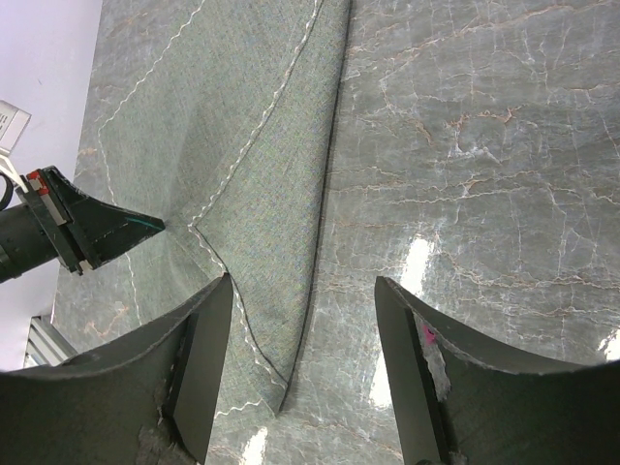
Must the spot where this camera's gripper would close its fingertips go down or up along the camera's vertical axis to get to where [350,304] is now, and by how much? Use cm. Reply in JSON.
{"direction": "down", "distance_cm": 4.0}

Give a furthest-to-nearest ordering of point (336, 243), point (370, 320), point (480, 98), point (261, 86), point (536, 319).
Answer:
point (261, 86) → point (336, 243) → point (370, 320) → point (480, 98) → point (536, 319)

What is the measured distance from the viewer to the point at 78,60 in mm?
663

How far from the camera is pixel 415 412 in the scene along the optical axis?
0.098 m

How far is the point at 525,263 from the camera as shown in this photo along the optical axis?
9.71 inches

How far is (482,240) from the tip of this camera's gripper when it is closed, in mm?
168

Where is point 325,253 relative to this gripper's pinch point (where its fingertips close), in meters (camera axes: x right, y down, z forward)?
(0.017, -0.003, 0.189)

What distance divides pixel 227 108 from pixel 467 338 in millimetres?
395

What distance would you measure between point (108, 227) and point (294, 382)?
0.232m

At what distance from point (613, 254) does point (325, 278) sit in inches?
8.00

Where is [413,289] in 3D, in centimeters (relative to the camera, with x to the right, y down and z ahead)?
(8.1, 4.3, 29.0)

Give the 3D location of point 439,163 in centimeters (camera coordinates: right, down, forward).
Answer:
(9.8, -5.2, 28.2)

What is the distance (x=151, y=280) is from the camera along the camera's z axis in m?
0.493

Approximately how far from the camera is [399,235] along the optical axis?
0.298 metres

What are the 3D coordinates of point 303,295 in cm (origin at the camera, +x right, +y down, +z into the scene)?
(-0.4, 5.8, 35.0)

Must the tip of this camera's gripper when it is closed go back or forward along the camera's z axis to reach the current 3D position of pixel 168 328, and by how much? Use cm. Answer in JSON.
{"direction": "back", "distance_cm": 5.6}

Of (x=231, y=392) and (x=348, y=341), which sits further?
(x=231, y=392)

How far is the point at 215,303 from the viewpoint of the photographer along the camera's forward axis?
123mm

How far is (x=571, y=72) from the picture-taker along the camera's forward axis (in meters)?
0.236

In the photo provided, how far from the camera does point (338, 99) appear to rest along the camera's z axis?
0.337m

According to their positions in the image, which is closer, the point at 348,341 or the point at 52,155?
the point at 348,341

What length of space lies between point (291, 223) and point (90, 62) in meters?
0.524

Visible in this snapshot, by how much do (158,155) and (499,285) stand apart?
16.88 inches

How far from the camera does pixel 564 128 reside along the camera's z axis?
23.7 centimetres

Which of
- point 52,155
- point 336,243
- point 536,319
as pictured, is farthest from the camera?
point 52,155

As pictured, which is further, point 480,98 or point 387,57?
point 387,57

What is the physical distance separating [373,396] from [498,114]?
23.3 cm
